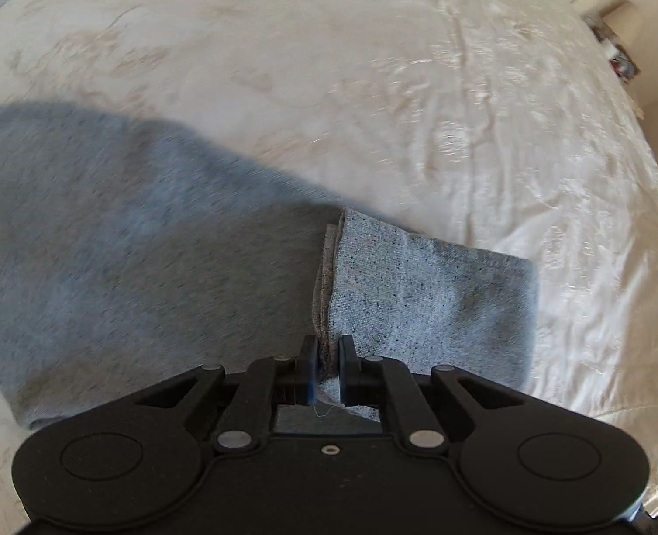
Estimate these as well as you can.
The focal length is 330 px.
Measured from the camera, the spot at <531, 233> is thirty-three centimetres away.
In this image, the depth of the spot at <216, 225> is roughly twenty-one centimetres.
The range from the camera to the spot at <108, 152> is twenty centimetres.
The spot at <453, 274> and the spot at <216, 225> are seventeen centimetres apart.
